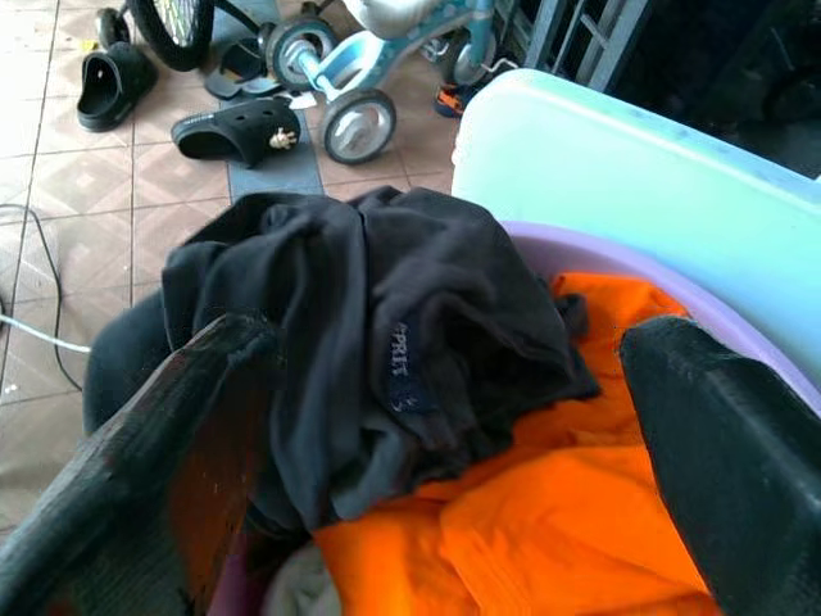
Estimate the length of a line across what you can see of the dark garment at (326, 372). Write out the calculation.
True size: about 13.7 cm
Opposite edges: (232, 210), (396, 494)
Apparent size = sqrt((396 - 232)^2 + (494 - 210)^2) = 328 px
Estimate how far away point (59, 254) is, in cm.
94.7
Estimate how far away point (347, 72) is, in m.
1.121
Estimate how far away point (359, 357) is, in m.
0.189
